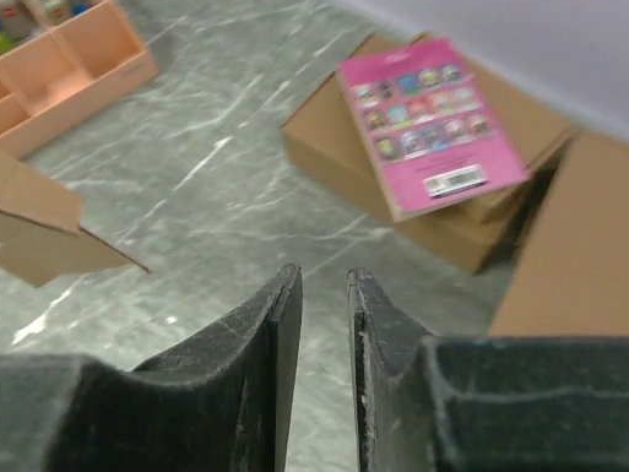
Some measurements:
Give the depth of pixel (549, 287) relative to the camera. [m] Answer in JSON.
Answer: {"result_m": 0.363}
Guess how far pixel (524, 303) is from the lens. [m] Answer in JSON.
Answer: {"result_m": 0.358}
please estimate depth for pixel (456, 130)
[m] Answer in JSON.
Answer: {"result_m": 0.461}
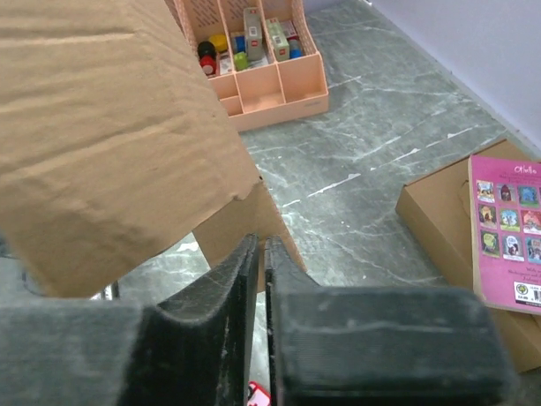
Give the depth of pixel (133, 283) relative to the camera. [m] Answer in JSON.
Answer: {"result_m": 0.541}
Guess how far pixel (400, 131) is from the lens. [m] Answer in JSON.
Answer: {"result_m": 0.625}
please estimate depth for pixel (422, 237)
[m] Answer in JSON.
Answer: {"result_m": 0.494}
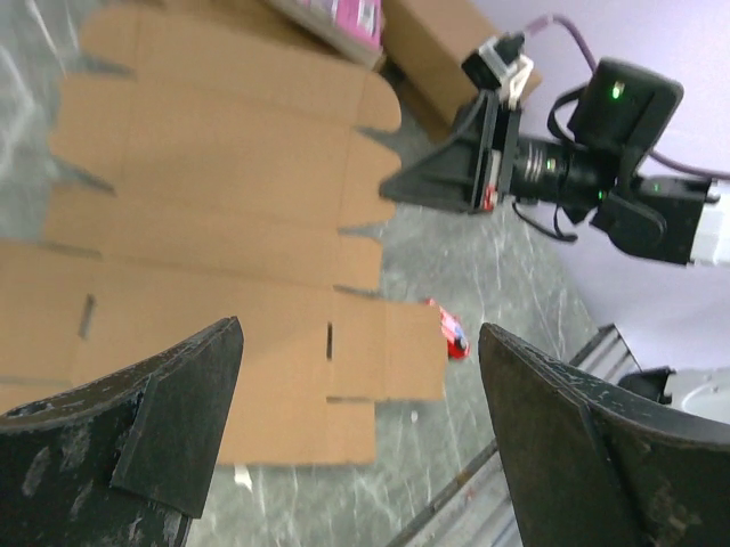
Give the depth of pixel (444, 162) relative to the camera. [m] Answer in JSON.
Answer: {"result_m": 0.382}
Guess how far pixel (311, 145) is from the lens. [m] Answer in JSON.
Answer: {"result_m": 0.367}
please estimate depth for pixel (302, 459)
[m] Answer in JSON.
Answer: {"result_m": 0.338}
